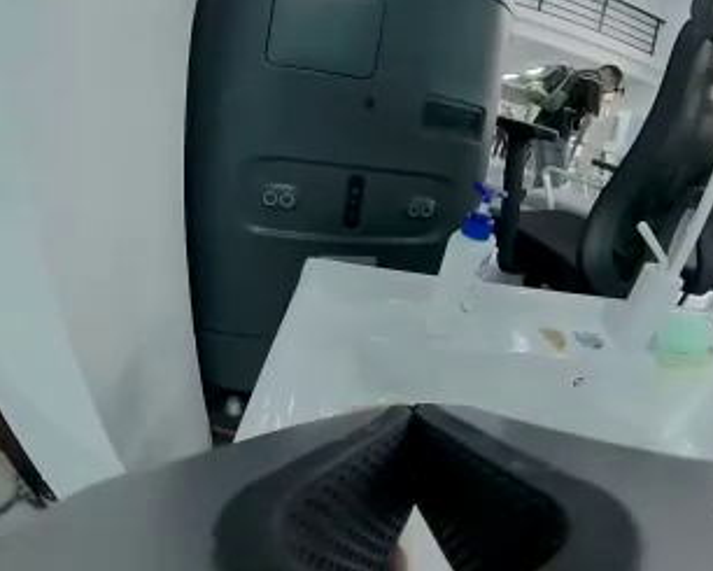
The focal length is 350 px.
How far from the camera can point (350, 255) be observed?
580 mm

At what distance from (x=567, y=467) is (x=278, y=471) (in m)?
0.063

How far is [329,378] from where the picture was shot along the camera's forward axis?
292mm

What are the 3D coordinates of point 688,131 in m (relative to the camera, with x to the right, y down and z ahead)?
(0.632, -0.281, 0.455)

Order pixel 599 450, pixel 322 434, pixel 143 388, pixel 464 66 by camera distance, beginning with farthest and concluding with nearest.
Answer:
pixel 464 66 → pixel 143 388 → pixel 322 434 → pixel 599 450

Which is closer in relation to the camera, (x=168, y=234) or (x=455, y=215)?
(x=168, y=234)

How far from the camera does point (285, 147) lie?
0.478 metres

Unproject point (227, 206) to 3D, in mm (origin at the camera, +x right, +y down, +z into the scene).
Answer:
(-195, -115, 511)

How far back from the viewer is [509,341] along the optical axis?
38.4 cm

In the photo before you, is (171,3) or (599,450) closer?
(599,450)

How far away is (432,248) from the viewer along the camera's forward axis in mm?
615

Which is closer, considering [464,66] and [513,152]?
[464,66]

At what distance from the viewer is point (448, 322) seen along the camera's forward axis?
36.8cm

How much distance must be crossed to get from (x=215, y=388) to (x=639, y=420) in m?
0.691

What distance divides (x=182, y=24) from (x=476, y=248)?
0.414 m

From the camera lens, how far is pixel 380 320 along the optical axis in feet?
1.233

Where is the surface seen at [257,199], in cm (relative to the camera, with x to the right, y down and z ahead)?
(-14.9, -12.5, 51.0)

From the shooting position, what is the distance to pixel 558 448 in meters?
0.074

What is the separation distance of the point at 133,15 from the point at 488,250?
16.16 inches

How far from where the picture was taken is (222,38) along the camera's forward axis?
1.316 feet

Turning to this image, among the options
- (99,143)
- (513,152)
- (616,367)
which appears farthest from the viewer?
(513,152)

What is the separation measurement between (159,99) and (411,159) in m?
0.358

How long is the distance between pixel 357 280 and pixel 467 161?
30.5cm
